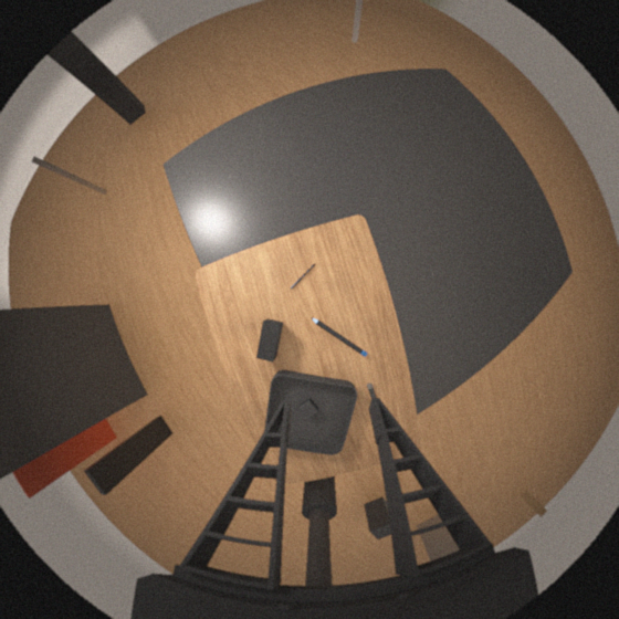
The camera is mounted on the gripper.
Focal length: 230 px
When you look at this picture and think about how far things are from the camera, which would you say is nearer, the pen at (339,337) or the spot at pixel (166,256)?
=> pen at (339,337)
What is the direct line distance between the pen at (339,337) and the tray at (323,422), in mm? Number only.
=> 176
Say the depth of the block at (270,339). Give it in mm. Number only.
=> 371
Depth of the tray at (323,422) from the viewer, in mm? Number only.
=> 409
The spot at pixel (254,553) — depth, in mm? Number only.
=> 1252
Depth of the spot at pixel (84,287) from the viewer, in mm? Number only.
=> 1195
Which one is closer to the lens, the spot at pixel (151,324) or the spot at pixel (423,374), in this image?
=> spot at pixel (423,374)
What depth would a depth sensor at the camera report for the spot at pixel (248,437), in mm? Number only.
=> 1176
